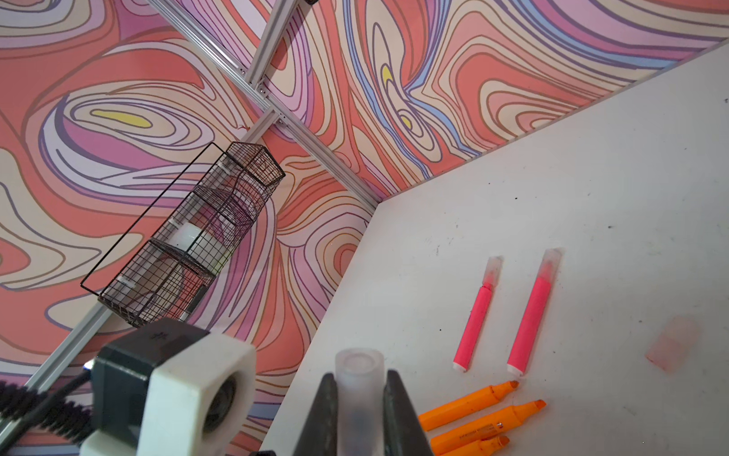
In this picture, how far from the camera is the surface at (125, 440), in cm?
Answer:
9.9 cm
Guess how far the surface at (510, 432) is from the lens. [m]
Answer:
0.280 m
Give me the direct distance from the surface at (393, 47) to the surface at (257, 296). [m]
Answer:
0.576 m
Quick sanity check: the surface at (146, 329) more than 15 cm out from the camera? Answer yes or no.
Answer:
no
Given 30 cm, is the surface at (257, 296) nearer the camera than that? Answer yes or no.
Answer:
no
